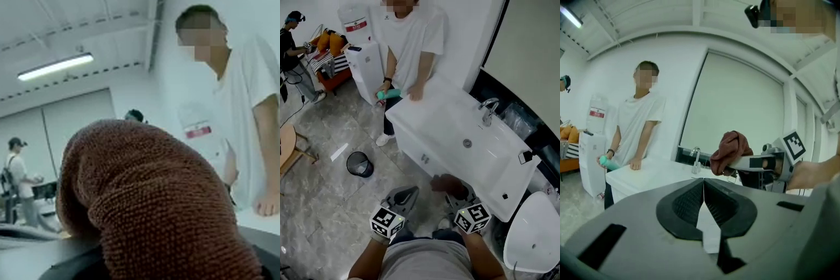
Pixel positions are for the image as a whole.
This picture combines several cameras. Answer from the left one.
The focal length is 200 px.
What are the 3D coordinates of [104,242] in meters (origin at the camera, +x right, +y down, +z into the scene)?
(-0.014, 0.037, 0.069)

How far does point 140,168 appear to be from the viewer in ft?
0.251

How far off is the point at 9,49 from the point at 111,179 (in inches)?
133.02

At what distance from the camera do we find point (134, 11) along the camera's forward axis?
233.0 cm

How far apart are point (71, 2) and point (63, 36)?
59.6 cm

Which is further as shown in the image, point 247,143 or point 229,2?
point 229,2

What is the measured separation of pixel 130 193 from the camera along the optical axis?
7.1 centimetres

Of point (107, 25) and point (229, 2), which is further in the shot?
point (107, 25)

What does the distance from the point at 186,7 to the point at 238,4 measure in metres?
0.816

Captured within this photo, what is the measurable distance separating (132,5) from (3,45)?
1.887m

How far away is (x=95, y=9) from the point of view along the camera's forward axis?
2.199m

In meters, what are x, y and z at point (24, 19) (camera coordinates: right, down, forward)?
(-1.459, -1.429, 2.075)

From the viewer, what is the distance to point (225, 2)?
2.951 feet

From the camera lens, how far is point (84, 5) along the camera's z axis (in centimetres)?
208.9

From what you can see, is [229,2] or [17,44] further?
[17,44]

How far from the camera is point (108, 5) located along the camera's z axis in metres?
2.165

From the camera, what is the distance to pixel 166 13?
2.081m
